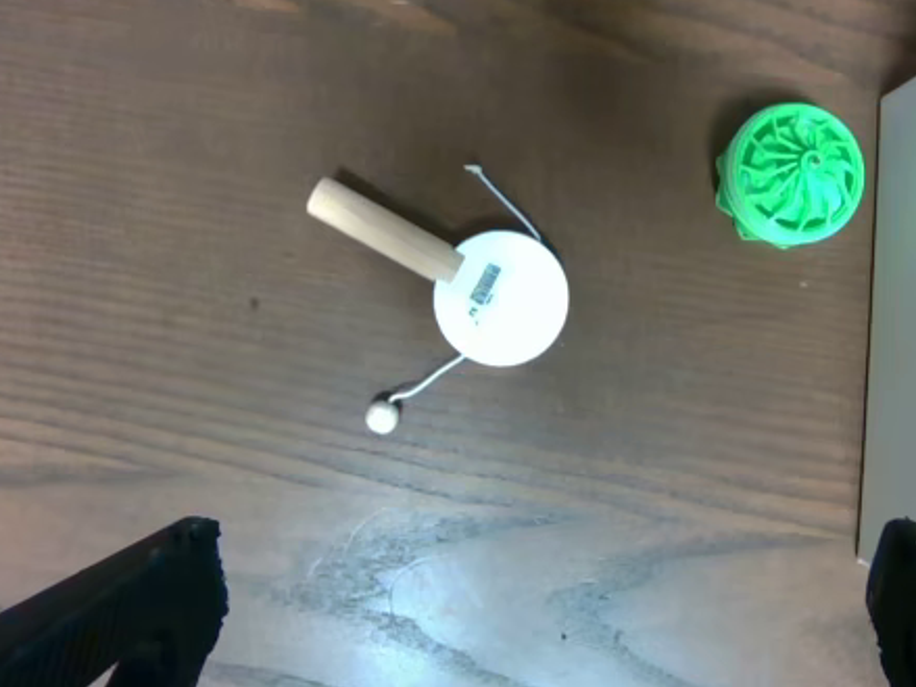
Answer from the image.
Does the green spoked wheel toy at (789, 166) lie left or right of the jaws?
Right, as far as I can tell.
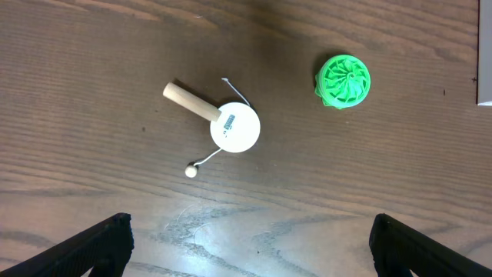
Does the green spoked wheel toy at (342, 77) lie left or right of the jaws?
Right, as far as I can tell.
